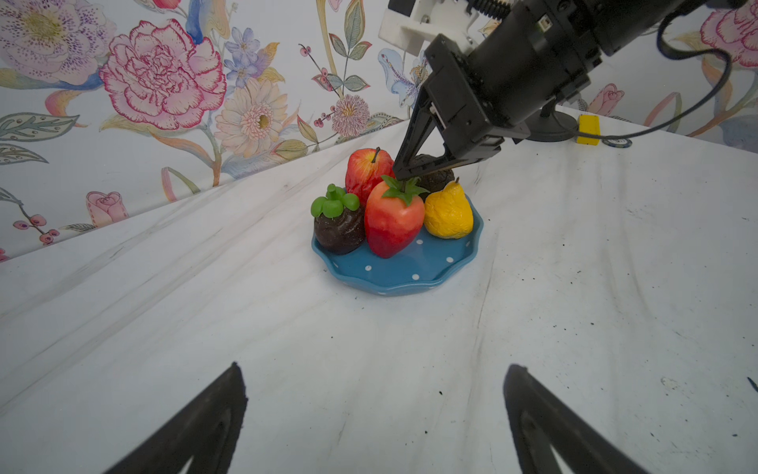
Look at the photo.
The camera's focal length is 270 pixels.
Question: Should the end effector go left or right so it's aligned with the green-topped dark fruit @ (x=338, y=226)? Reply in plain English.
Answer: The green-topped dark fruit @ (x=338, y=226) lies to the gripper's left.

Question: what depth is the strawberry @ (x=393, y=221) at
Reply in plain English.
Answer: The strawberry @ (x=393, y=221) appears at a camera distance of 10.0 inches.

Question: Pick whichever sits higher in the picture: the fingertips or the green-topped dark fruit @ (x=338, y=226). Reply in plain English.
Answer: In the picture, the green-topped dark fruit @ (x=338, y=226) appears higher than the fingertips.

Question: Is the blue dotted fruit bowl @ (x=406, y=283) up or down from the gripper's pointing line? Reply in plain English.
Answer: To aim directly at the blue dotted fruit bowl @ (x=406, y=283), the end effector must shift, in its own frame, down.

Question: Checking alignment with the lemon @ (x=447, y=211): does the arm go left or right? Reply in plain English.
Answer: Relative to my fingers, the lemon @ (x=447, y=211) is on my right.

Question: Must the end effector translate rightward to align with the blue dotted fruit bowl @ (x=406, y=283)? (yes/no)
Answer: Yes

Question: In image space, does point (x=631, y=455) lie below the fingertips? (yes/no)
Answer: Yes.

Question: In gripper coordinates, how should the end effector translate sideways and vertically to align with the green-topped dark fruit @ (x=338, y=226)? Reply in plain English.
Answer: In gripper coordinates, pointing the fingers straight at the green-topped dark fruit @ (x=338, y=226) calls for a shift of 1.5 inches left and 1.1 inches down.

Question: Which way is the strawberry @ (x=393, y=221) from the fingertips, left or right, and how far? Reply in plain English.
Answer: Taken left-right from the claw, the strawberry @ (x=393, y=221) is located 0.7 inches right.

